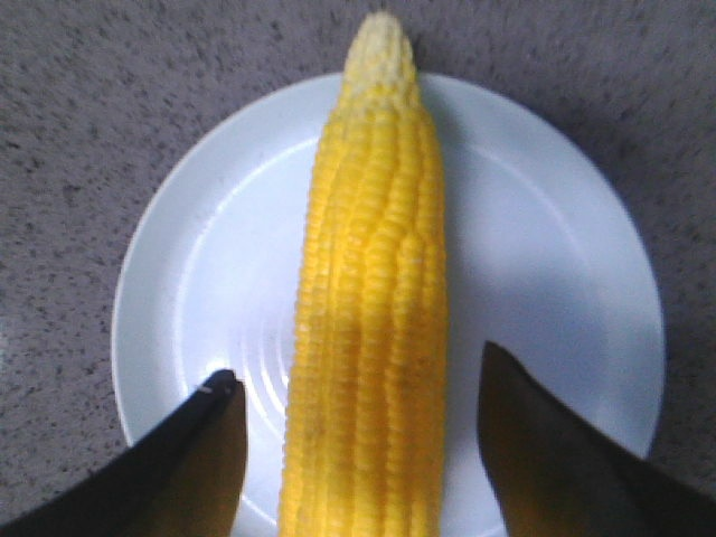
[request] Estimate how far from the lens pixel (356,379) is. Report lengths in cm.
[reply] ~15.0 cm
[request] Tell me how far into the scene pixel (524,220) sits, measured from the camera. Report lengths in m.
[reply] ~0.185 m
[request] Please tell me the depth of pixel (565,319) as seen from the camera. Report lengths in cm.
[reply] ~18.4 cm
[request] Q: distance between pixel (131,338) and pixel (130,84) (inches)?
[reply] ~4.0 in
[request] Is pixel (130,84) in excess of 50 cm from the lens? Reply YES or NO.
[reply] NO
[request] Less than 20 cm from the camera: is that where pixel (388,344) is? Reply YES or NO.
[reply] YES
